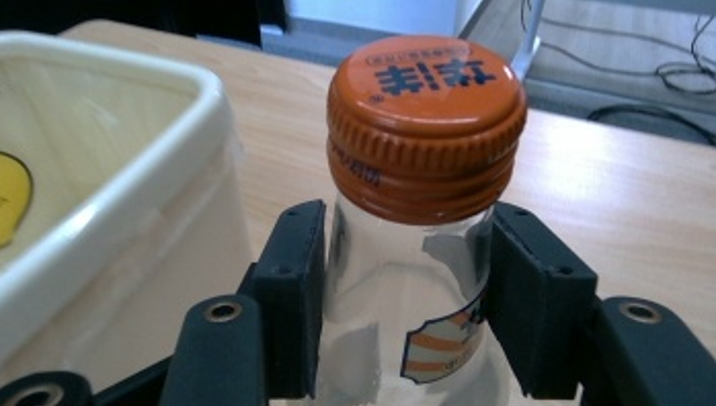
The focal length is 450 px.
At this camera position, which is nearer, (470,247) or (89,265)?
(470,247)

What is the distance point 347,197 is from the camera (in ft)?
0.249

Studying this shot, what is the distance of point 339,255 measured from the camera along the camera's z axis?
0.278ft

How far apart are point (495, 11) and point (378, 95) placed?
2.328 metres

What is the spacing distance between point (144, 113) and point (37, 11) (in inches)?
53.97

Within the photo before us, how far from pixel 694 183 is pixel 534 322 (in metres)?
0.364

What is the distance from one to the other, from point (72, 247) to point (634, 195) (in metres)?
0.364

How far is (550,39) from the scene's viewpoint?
6.141 feet

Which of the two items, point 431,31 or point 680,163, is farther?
point 431,31

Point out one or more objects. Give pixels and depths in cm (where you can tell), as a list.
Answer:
- orange cap (427, 119): 6.4 cm
- glass bottle (413, 304)

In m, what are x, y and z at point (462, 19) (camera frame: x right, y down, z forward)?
(0.423, -0.741, 1.801)

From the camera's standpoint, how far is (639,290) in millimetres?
279

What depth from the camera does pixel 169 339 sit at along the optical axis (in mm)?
188

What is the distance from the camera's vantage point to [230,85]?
472mm

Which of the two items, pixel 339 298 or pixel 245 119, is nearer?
pixel 339 298

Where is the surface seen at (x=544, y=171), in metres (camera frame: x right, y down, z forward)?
(0.153, -0.026, 0.364)

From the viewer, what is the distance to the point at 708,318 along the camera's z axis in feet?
0.865

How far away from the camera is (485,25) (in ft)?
6.602
